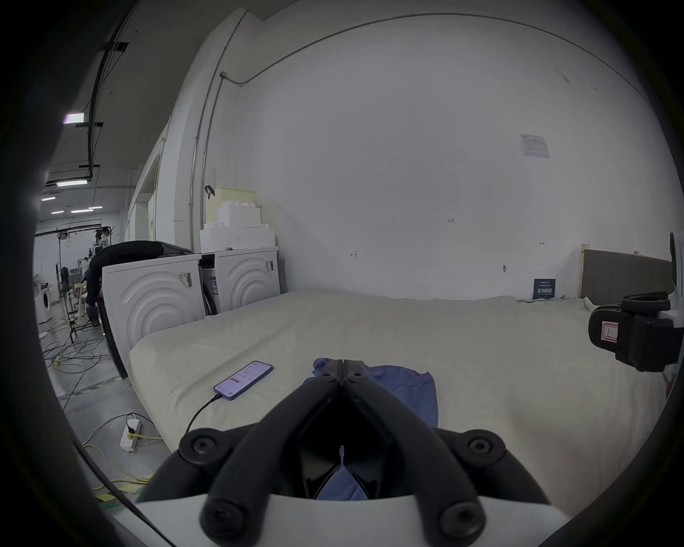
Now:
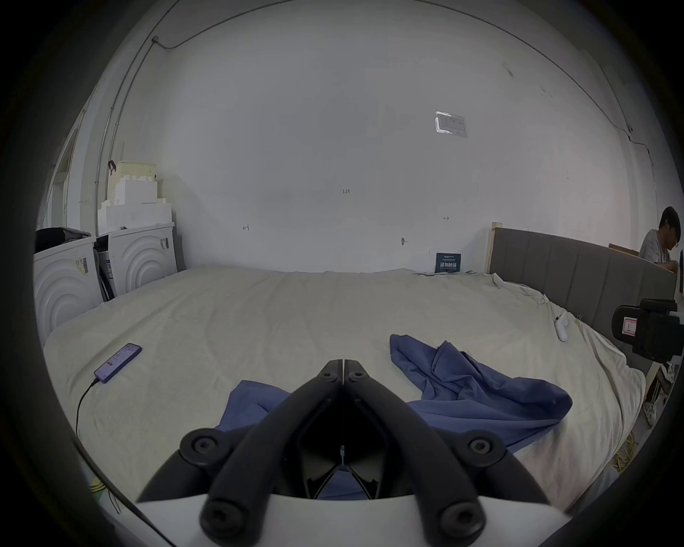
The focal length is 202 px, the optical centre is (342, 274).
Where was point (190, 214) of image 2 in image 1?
[293, 240]
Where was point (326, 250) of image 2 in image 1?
[433, 277]
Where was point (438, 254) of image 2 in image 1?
[536, 280]
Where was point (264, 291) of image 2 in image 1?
[385, 317]
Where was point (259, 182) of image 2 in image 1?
[365, 211]
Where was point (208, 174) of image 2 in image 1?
[312, 203]
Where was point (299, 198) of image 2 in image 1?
[406, 227]
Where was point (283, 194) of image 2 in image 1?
[390, 223]
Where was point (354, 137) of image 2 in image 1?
[452, 167]
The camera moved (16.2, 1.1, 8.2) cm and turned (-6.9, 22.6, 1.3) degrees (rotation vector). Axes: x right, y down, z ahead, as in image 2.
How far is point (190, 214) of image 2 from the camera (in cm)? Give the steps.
Match in image 1: (293, 240)
Lens distortion: too large to triangulate
Depth by eye ~ 118.0 cm
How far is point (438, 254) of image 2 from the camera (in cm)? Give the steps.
Match in image 1: (536, 280)
Lens distortion: too large to triangulate
Depth by eye ~ 115.3 cm
